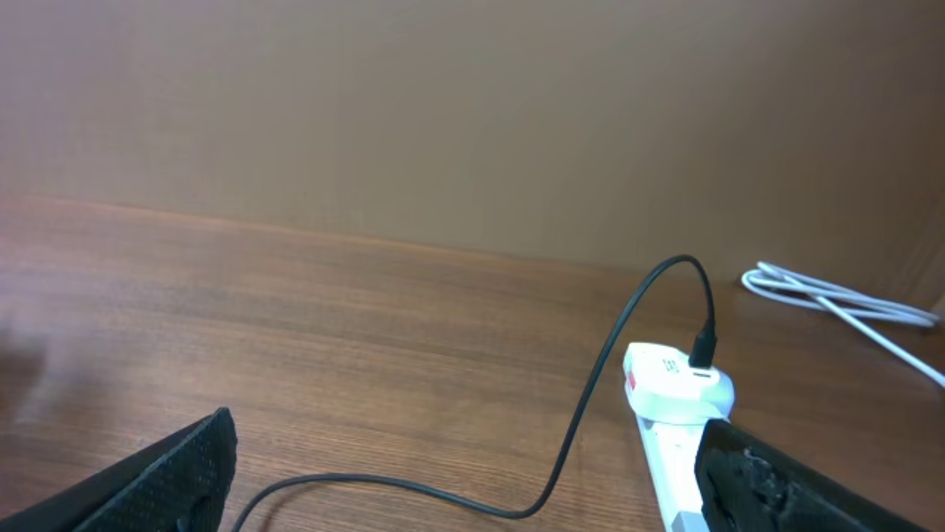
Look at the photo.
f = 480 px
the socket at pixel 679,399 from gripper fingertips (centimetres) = 28
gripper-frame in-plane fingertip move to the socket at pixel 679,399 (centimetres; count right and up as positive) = 14, -15
